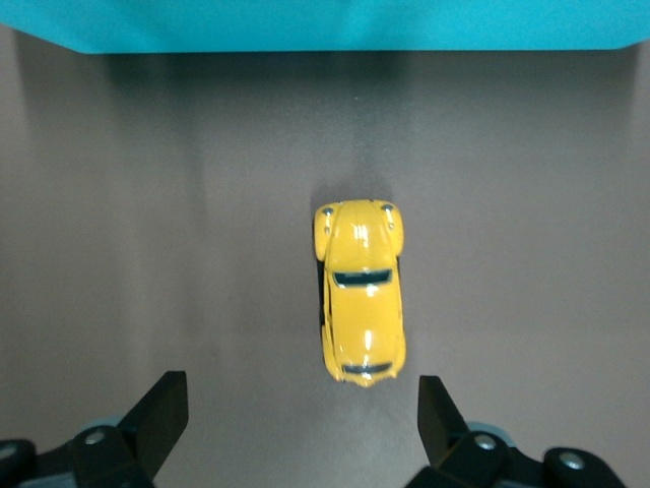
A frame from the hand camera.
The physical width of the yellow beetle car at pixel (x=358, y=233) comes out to 4 centimetres.
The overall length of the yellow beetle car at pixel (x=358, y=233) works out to 10 centimetres.
